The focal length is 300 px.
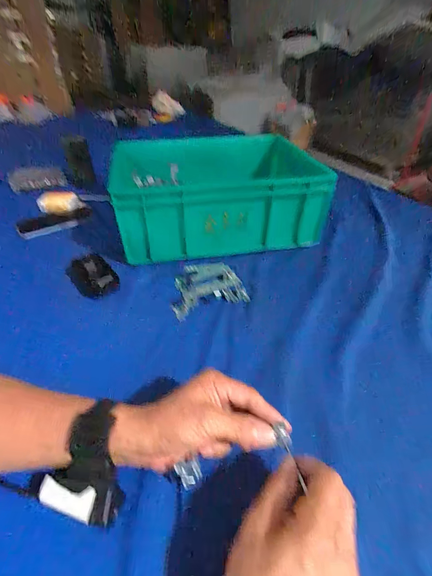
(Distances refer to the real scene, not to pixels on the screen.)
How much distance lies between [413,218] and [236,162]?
43.3cm

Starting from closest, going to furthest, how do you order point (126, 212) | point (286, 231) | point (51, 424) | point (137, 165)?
point (51, 424), point (126, 212), point (286, 231), point (137, 165)

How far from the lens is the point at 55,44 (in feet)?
1.904

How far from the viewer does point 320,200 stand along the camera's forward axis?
558 millimetres

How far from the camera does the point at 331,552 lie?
0.637 feet

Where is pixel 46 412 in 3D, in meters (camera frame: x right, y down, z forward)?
(-0.163, 0.120, 0.290)

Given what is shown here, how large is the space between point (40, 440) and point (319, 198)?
54.5 centimetres

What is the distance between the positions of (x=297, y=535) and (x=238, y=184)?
46.4 centimetres

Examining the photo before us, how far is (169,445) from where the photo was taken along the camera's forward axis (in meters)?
0.262

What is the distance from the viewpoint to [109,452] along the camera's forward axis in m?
0.274

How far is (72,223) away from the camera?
0.673 metres

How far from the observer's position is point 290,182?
0.511 m

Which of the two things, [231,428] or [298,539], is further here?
[231,428]

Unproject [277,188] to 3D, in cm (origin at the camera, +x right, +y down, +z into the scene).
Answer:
(10.5, -17.1, 51.6)

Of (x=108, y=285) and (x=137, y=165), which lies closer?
(x=108, y=285)

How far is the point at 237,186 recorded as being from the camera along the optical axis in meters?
0.509

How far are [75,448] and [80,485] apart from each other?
0.033 m

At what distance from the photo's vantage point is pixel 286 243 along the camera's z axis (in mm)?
616

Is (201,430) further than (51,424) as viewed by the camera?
No

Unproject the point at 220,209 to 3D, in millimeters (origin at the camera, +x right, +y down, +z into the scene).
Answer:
(8, -141, 539)

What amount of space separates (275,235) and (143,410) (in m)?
0.433

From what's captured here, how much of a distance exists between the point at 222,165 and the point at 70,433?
67.6cm

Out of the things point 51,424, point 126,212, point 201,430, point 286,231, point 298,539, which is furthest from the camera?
point 286,231
